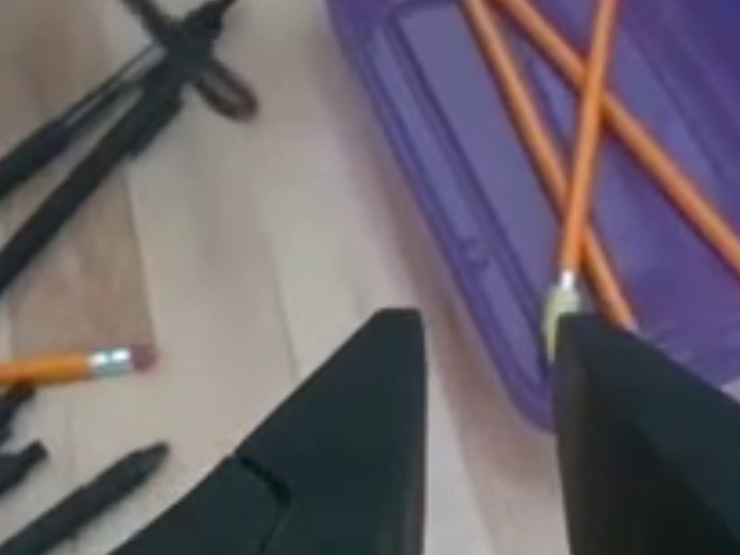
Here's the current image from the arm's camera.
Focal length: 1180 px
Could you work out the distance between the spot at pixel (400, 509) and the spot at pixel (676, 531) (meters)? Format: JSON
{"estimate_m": 0.017}

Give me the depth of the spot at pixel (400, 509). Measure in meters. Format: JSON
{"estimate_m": 0.077}

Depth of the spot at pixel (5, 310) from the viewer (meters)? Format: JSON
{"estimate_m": 0.402}

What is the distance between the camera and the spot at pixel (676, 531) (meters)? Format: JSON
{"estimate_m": 0.076}

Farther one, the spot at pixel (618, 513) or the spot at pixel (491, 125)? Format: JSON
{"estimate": "spot at pixel (491, 125)"}

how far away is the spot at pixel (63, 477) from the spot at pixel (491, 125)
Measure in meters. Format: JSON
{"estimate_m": 0.190}

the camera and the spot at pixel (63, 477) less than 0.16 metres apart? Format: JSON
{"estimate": false}

